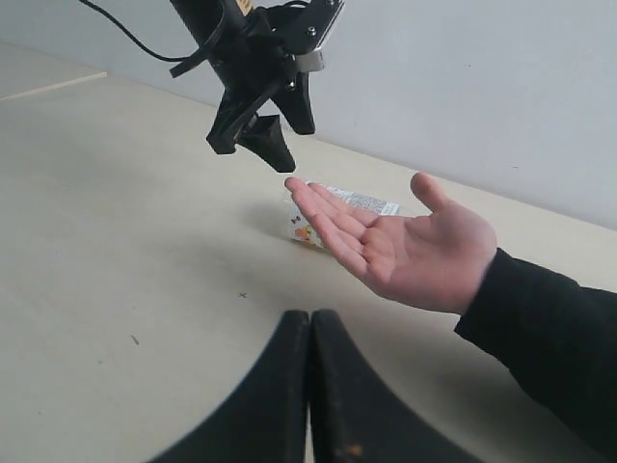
(1) Give the depth of the point at (75, 418) relative to the camera. Answer in millimetres. Just the number.
Solution: 355
(2) Not the pixel distance, the real one: how far is the point at (262, 325) from the point at (608, 23) in millimetres? Just the number.
Solution: 500
(3) What's the range from the camera to the point at (367, 406) in millimetres? Just the number.
Solution: 75
(4) What's the distance to the point at (68, 177) from the camera position in millimetres? Just the number.
Solution: 642
(5) If I drew a straight line from the point at (75, 418) to the point at (367, 406), how long would it be in millimetres? Just the number.
Solution: 354
(6) what is distance of the point at (477, 189) to the camera
Answer in millimetres. Just the number.
Solution: 692
(7) In this photo, does the point at (587, 111) lie less than 300 mm from the point the shot was taken from?
Solution: No
(8) If I'm looking through this camera, how far away is the point at (608, 23) in millimetres? Just the number.
Solution: 533
